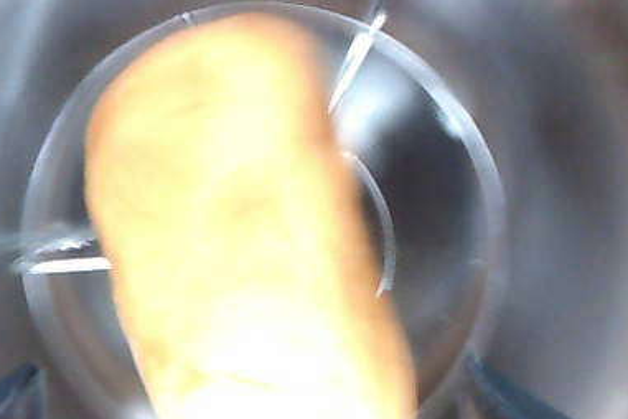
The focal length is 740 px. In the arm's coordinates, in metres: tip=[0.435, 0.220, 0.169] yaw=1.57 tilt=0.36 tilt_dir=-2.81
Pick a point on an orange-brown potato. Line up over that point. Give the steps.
Orange-brown potato: at (241, 258)
Spot straight below the gripper: (259, 379)
Error right in the image ~ -0.003 m
Error up in the image ~ 0.021 m
Image right, in the arm's axes = (cos(yaw), sin(yaw)) = (cos(1.57), sin(1.57)) = (0.001, 1.000)
Image up, in the arm's axes = (-sin(yaw), cos(yaw)) = (-1.000, 0.001)
Move = error right * image right + error up * image up = -0.003 * (0.001, 1.000) + 0.021 * (-1.000, 0.001) = (-0.021, -0.003) m
Target = tip + move = (0.435, 0.220) + (-0.021, -0.003) = (0.414, 0.217) m
Distance to move = sqrt((-0.021)**2 + (-0.003)**2) = 0.021 m
Lined up already (within 0.02 m)? 0.021 >= 0.02, so no
